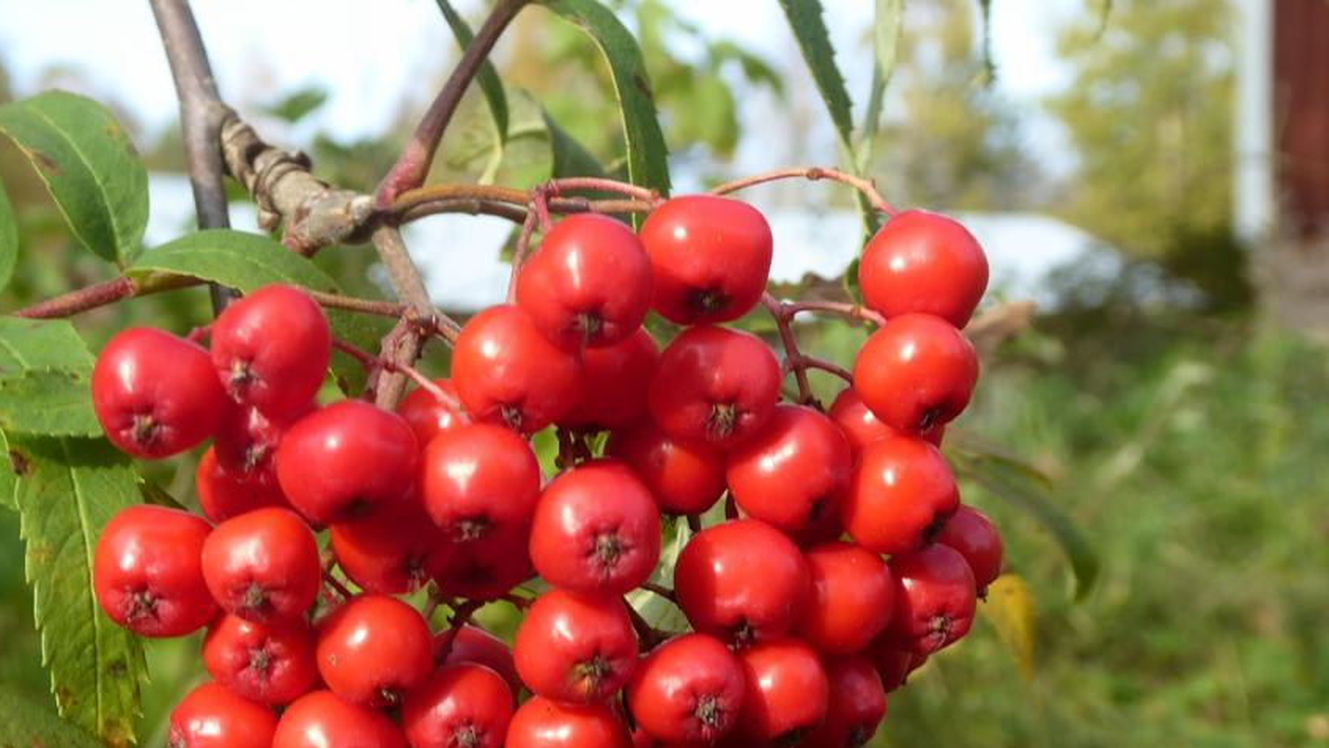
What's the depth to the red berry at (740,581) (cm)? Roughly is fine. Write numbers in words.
Seventeen centimetres
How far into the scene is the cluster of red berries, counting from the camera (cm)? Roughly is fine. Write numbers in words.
Seventeen centimetres
